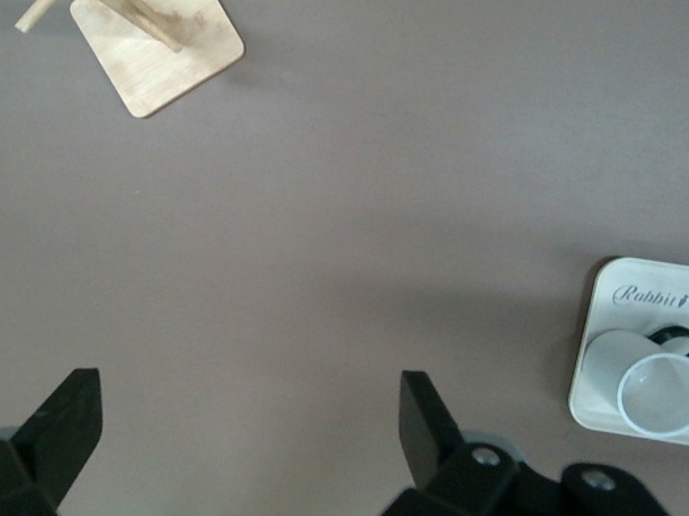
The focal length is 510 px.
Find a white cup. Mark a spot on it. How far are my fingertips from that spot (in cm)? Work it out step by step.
Where the fingertips would meet: pixel (250, 399), depth ≈ 16.4 cm
White cup: pixel (649, 381), depth ≈ 60.6 cm
Ahead = object depth - fingertip depth = 60.6 - 16.4 = 44.2 cm
Right of the fingertips ≈ 45.2 cm
Down from the fingertips ≈ 14.8 cm
Straight-line distance = √(ahead² + right² + down²) = √(44.2² + 45.2² + 14.8²) = 64.9 cm
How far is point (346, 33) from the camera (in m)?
0.60
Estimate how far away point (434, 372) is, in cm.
64.4
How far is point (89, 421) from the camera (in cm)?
14.4
